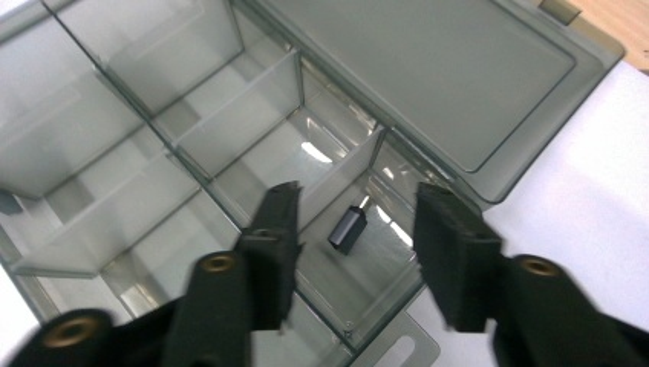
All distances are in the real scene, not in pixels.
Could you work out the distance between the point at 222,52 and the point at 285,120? about 1.9 inches
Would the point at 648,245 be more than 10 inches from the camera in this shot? no
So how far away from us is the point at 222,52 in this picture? about 6.8 inches
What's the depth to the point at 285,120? about 6.7 inches
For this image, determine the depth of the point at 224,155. about 6.0 inches
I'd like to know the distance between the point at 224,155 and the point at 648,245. about 7.9 inches
